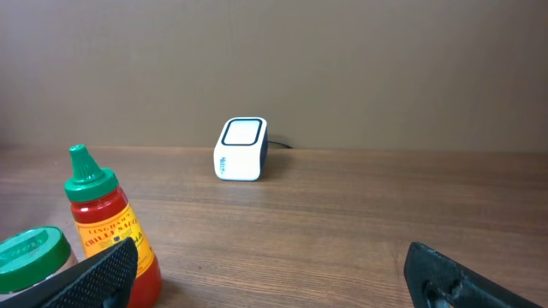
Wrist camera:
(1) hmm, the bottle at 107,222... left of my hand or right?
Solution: left
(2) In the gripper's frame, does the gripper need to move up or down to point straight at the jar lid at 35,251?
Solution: down
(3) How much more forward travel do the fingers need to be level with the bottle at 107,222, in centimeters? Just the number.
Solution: 12.2
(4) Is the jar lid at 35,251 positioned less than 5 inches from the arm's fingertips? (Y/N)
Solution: N
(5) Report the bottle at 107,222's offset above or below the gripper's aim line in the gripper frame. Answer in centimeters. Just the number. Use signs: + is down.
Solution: 8.5
